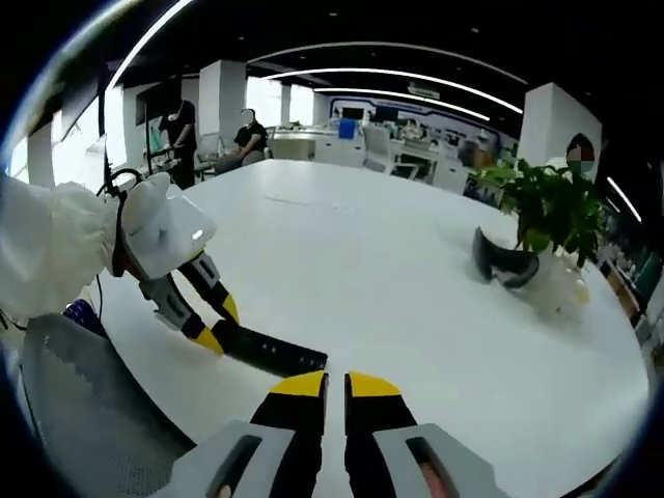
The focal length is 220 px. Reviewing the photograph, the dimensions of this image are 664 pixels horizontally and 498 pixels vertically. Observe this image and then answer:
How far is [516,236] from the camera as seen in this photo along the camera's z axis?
2.005 ft

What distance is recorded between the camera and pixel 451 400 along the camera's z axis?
19.6 centimetres

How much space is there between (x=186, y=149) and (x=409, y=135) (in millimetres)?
4265

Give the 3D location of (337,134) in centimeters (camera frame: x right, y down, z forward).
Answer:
(5.6, -207.2, 297.8)

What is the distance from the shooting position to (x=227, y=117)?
2894mm

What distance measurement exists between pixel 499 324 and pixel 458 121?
579.7 cm

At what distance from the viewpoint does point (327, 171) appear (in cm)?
96.2

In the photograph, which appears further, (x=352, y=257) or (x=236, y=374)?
(x=352, y=257)

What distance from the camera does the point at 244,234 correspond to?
1.494 feet

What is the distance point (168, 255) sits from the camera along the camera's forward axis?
0.424ft

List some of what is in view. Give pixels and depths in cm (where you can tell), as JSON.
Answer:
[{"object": "grey mesh chair", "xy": [73, 406]}, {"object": "remote control", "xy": [272, 353], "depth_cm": 23.0}, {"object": "potted plant", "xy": [552, 209]}, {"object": "dark headset", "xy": [503, 266], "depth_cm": 38.4}]

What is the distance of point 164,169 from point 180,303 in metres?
2.20

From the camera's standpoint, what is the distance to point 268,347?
23.7 cm

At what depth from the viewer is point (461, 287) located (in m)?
0.36

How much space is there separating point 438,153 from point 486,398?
315.1cm

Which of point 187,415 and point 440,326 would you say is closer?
point 187,415

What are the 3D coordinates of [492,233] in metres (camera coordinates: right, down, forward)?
(0.524, -0.109, 0.583)

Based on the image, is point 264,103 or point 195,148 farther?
point 264,103
